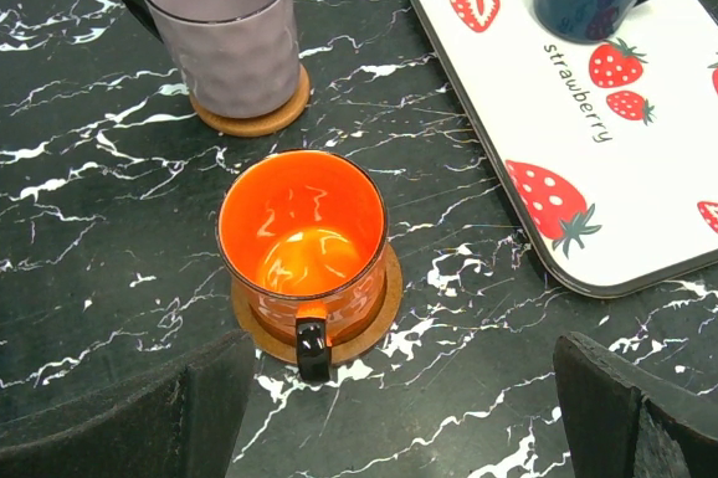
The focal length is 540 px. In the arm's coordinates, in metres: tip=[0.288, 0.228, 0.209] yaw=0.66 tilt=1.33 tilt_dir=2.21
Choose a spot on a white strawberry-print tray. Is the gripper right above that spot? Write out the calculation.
White strawberry-print tray: pixel (663, 171)
Spot straight below the gripper: (383, 451)
Offset right in the picture ≈ 0.216 m
Offset up in the picture ≈ 0.211 m
Picture right, in the arm's axes = (cos(yaw), sin(yaw)) = (cos(0.66), sin(0.66)) = (0.790, 0.613)
Picture up, in the arm's axes = (-sin(yaw), cos(yaw)) = (-0.613, 0.790)
Move = offset right × picture right + offset up × picture up = 0.216 × (0.790, 0.613) + 0.211 × (-0.613, 0.790) = (0.041, 0.299) m
New position = tip + move = (0.288, 0.228) + (0.041, 0.299) = (0.329, 0.527) m
Length of the move = √(0.041² + 0.299²) = 0.302 m
Lined up (within 0.02 m)? 0.302 ≥ 0.02, so no
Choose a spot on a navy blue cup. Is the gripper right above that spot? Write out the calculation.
Navy blue cup: pixel (584, 4)
Spot straight below the gripper: (383, 451)
Offset right in the picture ≈ 0.153 m
Offset up in the picture ≈ 0.343 m
Picture right, in the arm's axes = (cos(yaw), sin(yaw)) = (cos(0.66), sin(0.66)) = (0.790, 0.613)
Picture up, in the arm's axes = (-sin(yaw), cos(yaw)) = (-0.613, 0.790)
Move = offset right × picture right + offset up × picture up = 0.153 × (0.790, 0.613) + 0.343 × (-0.613, 0.790) = (-0.089, 0.365) m
New position = tip + move = (0.288, 0.228) + (-0.089, 0.365) = (0.199, 0.593) m
Length of the move = √((-0.089)² + 0.365²) = 0.376 m
Lined up (within 0.02 m)? 0.376 ≥ 0.02, so no
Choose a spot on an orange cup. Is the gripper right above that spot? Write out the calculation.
Orange cup: pixel (302, 225)
Spot straight below the gripper: (383, 451)
Offset right in the picture ≈ -0.055 m
Offset up in the picture ≈ 0.133 m
Picture right, in the arm's axes = (cos(yaw), sin(yaw)) = (cos(0.66), sin(0.66)) = (0.790, 0.613)
Picture up, in the arm's axes = (-sin(yaw), cos(yaw)) = (-0.613, 0.790)
Move = offset right × picture right + offset up × picture up = -0.055 × (0.790, 0.613) + 0.133 × (-0.613, 0.790) = (-0.125, 0.071) m
New position = tip + move = (0.288, 0.228) + (-0.125, 0.071) = (0.163, 0.299) m
Length of the move = √((-0.125)² + 0.071²) = 0.144 m
Lined up (within 0.02 m)? 0.144 ≥ 0.02, so no
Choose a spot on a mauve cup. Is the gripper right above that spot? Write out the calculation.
Mauve cup: pixel (225, 22)
Spot straight below the gripper: (383, 451)
Offset right in the picture ≈ -0.101 m
Offset up in the picture ≈ 0.225 m
Picture right, in the arm's axes = (cos(yaw), sin(yaw)) = (cos(0.66), sin(0.66)) = (0.790, 0.613)
Picture up, in the arm's axes = (-sin(yaw), cos(yaw)) = (-0.613, 0.790)
Move = offset right × picture right + offset up × picture up = -0.101 × (0.790, 0.613) + 0.225 × (-0.613, 0.790) = (-0.218, 0.116) m
New position = tip + move = (0.288, 0.228) + (-0.218, 0.116) = (0.070, 0.344) m
Length of the move = √((-0.218)² + 0.116²) = 0.247 m
Lined up (within 0.02 m)? 0.247 ≥ 0.02, so no
